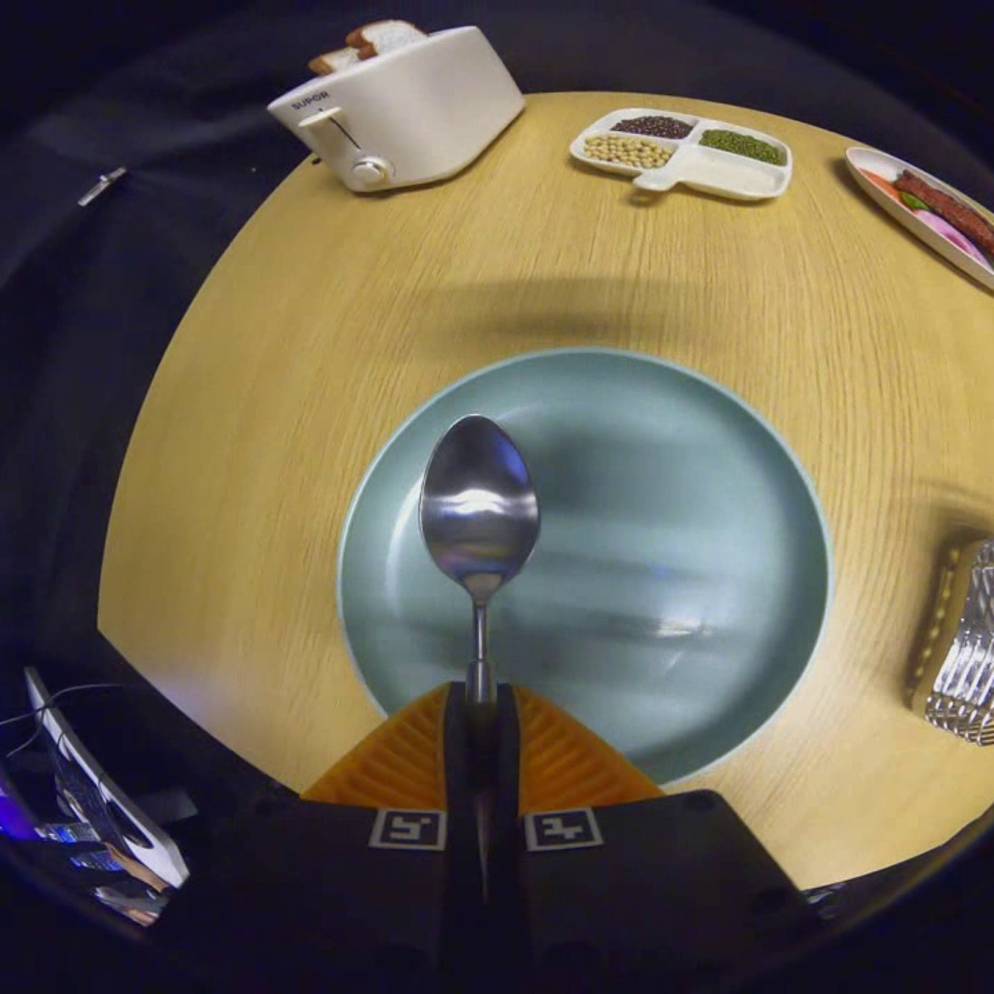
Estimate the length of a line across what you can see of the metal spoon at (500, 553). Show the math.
Real size ≈ 3.0 cm
Opposite edges: (442, 570), (534, 544)
Apparent size = √((534 - 442)² + (570 - 544)²) = 96 px
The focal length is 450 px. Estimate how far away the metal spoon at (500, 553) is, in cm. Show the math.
Depth = focal length × real size / apparent size = 450 × 3.0 / 96 = 14.1 cm
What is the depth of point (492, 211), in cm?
25.1
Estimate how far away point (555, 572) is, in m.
0.186
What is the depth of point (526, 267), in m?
0.229
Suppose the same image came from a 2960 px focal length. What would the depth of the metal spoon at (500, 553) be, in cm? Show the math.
Depth = focal length × real size / apparent size = 2960 × 3.0 / 96 = 92.5 cm
